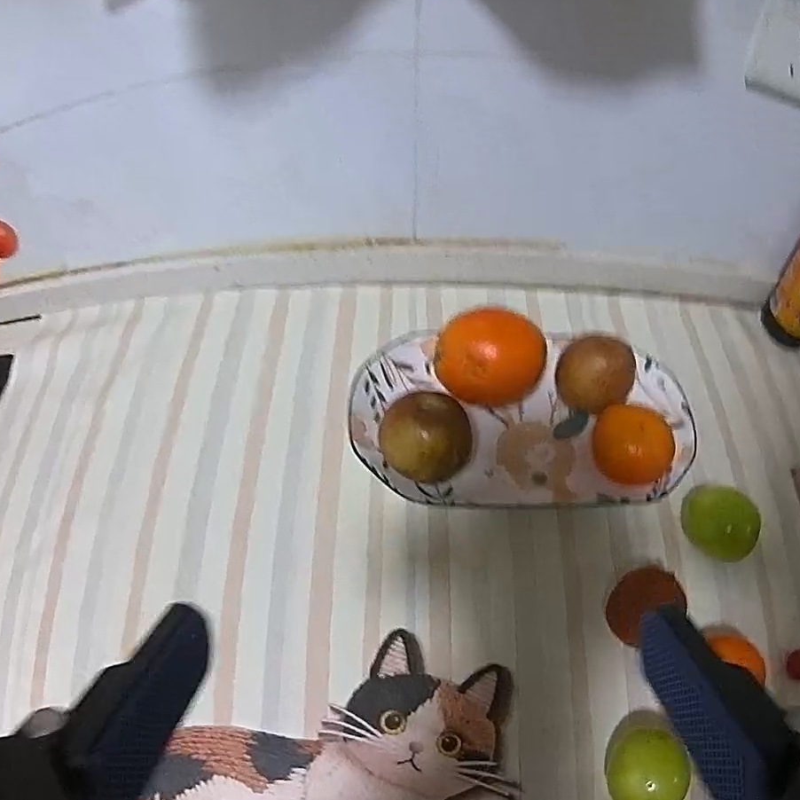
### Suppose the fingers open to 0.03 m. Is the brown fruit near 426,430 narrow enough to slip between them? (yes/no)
No

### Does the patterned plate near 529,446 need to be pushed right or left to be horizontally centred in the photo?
Left

